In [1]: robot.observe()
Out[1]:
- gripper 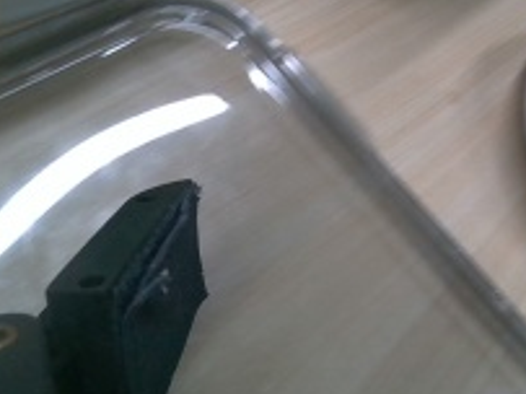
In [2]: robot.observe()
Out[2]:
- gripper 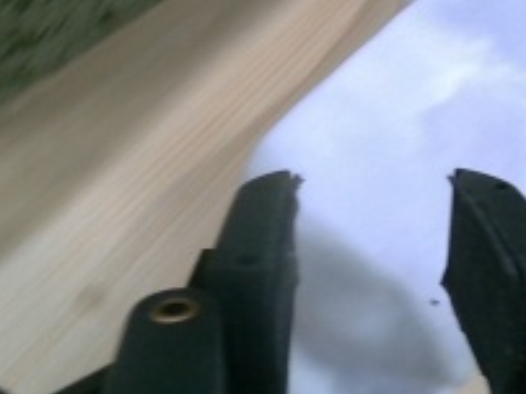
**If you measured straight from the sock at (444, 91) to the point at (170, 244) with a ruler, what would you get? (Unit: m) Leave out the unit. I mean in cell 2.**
0.118

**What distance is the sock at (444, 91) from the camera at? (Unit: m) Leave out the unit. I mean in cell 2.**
0.201

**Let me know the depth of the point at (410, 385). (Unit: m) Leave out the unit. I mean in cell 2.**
0.135

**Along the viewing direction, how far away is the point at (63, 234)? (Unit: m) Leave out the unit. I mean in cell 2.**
0.135

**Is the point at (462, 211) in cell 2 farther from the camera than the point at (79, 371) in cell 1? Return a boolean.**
true

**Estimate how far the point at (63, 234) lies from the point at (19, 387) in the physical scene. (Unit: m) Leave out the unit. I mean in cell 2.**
0.034

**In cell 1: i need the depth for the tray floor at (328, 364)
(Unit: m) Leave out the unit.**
0.139

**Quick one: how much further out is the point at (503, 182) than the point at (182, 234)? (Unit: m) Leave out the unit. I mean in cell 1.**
0.097

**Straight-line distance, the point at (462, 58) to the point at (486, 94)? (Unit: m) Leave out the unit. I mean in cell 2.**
0.017

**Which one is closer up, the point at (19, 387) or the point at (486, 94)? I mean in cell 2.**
point at (19, 387)

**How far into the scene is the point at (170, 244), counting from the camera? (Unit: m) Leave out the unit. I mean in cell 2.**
0.144

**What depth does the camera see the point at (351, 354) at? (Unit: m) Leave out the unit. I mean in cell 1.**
0.142

